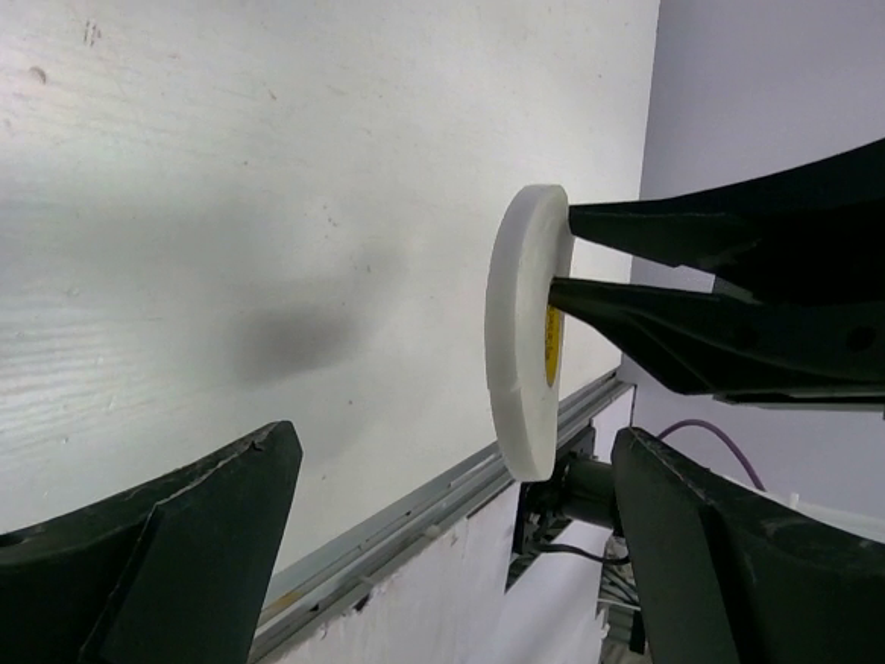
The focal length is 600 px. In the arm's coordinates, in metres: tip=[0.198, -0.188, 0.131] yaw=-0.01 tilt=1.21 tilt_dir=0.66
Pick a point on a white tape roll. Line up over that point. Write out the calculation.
White tape roll: pixel (535, 242)
Spot straight below the gripper: (153, 381)
Error right in the image ≈ 0.056 m
Error up in the image ≈ 0.046 m
Image right, in the arm's axes = (cos(yaw), sin(yaw)) = (cos(-0.01), sin(-0.01)) = (1.000, -0.010)
Image up, in the arm's axes = (-sin(yaw), cos(yaw)) = (0.010, 1.000)
Move = error right · image right + error up · image up = 0.056 · (1.000, -0.010) + 0.046 · (0.010, 1.000) = (0.056, 0.045) m
New position = tip + move = (0.198, -0.188) + (0.056, 0.045) = (0.254, -0.143) m
Length of the move = √(0.056² + 0.045²) = 0.072 m
Lined up already (within 0.02 m)? 0.072 ≥ 0.02, so no
